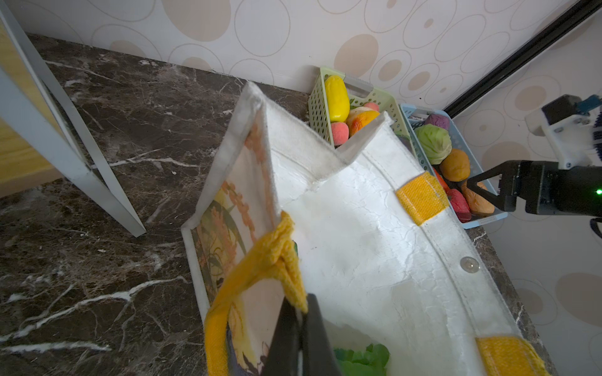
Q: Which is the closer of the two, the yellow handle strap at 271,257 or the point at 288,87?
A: The yellow handle strap at 271,257.
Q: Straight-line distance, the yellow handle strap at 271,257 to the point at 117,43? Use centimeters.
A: Estimated: 49 cm.
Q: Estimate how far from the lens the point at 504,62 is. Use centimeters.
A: Looks like 58 cm.
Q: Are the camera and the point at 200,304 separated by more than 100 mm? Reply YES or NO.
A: YES
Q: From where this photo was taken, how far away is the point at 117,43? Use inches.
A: It's about 14 in away.
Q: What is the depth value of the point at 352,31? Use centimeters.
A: Looks like 44 cm.
